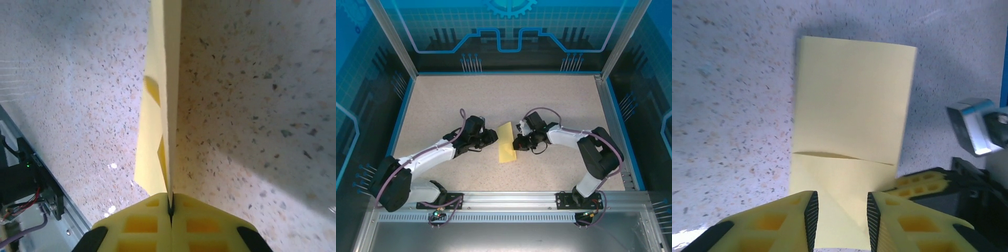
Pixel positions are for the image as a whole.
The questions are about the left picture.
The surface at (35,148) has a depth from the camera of 386 millimeters.
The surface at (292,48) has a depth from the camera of 81 millimeters.
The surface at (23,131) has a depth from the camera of 419 millimeters.
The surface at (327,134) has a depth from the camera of 80 millimeters.
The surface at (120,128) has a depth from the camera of 177 millimeters.
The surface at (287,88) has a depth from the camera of 86 millimeters.
